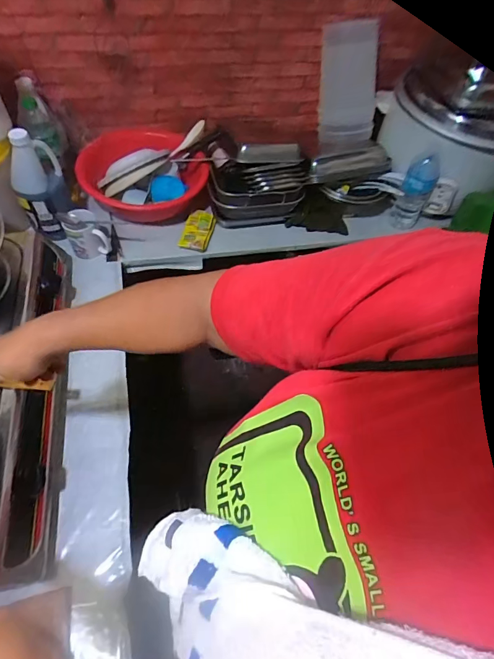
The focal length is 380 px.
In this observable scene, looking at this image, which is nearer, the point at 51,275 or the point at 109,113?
the point at 51,275

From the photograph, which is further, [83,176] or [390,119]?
[390,119]

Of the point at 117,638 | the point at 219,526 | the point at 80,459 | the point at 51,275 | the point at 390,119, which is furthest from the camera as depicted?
the point at 390,119

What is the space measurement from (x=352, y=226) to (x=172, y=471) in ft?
2.991

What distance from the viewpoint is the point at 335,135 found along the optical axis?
1.130 metres

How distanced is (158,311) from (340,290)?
8.70 inches

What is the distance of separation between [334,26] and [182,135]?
589mm

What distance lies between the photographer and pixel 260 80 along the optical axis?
45.88 inches

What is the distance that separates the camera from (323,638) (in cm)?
17.4

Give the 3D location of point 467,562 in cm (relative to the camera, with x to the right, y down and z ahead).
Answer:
(9.4, 10.0, 16.2)

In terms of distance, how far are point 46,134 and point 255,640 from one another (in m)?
1.114

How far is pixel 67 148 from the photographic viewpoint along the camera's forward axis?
1.003 meters

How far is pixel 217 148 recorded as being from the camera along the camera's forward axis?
1.108m

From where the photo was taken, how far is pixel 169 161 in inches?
42.01

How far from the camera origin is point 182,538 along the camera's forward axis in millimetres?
262

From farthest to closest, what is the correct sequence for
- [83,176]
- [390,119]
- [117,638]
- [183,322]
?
[390,119]
[83,176]
[117,638]
[183,322]

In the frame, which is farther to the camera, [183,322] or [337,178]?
[337,178]

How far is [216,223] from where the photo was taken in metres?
1.087

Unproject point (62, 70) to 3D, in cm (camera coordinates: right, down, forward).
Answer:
(-46.8, -65.6, 96.1)

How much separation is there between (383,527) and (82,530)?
0.623 m

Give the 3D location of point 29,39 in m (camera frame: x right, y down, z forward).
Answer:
(-0.519, -0.690, 0.906)

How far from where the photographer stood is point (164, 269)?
3.456ft

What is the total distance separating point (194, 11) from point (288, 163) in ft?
1.554
